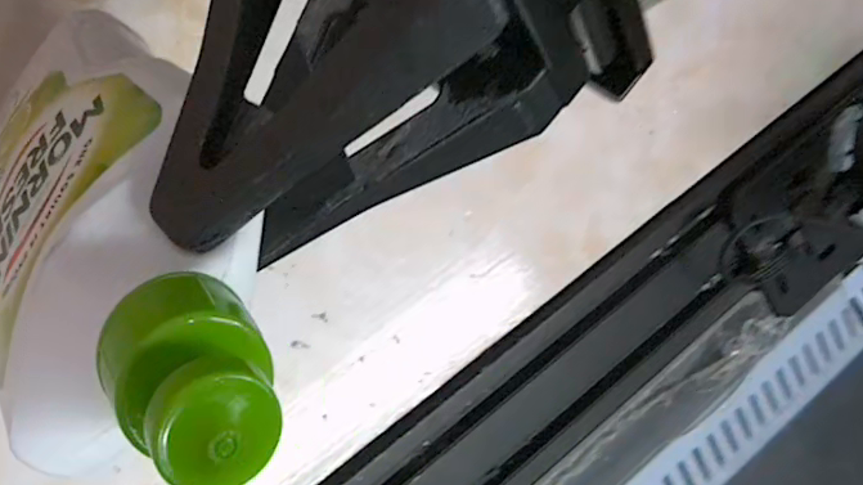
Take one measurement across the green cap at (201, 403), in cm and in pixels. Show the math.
Physical span ~ 4.0 cm
Endpoints: (142, 284), (242, 484)
Span in the image = sqrt((242 - 142)**2 + (484 - 284)**2) = 224 px
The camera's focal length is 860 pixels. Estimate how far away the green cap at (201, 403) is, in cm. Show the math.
Depth = focal length * physical span / span in the image = 860 * 4.0 / 224 = 15.4 cm
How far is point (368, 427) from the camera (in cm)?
37.9
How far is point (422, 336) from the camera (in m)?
0.389
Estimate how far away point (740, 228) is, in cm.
44.5
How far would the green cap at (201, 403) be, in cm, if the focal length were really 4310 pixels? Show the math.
Depth = focal length * physical span / span in the image = 4310 * 4.0 / 224 = 77.0 cm
